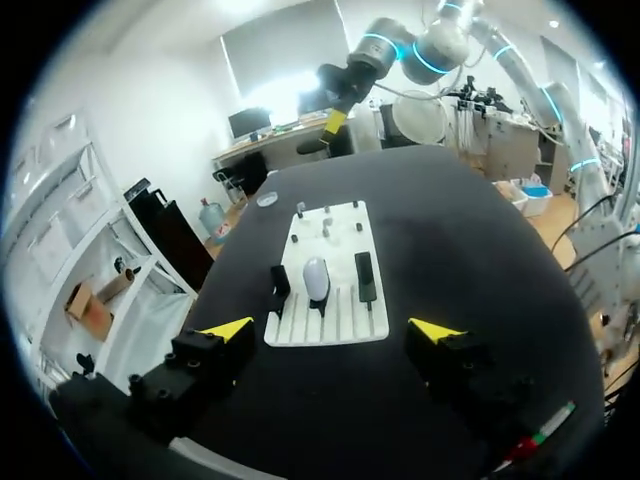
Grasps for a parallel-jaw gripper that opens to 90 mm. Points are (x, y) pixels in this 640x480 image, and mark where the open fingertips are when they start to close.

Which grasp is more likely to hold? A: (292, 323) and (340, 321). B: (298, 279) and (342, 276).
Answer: B

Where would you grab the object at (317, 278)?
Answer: [[302, 287], [335, 284]]

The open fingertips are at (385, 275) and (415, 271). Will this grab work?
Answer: No

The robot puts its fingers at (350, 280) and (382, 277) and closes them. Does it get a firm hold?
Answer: Yes

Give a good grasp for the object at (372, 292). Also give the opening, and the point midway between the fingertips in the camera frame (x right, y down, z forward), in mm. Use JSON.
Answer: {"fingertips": [[351, 290], [383, 285]], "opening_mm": 42, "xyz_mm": [49, 56, 265]}

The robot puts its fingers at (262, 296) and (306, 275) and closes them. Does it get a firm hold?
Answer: Yes

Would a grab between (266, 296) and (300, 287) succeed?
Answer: Yes

